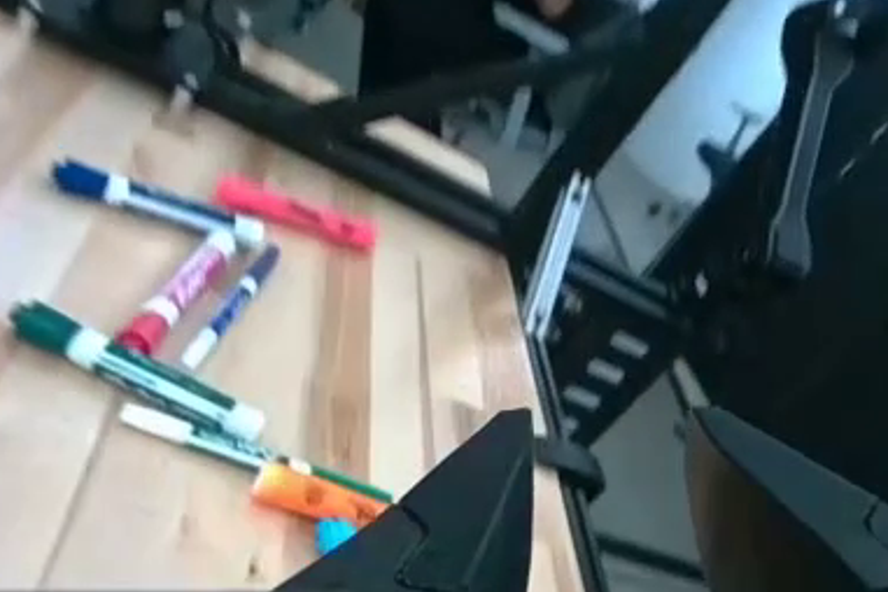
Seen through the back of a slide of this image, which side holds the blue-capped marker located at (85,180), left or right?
Right.
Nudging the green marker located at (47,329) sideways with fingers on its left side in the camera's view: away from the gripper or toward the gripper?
Toward the gripper.
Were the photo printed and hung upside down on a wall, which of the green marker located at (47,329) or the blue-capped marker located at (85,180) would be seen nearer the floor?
The blue-capped marker.
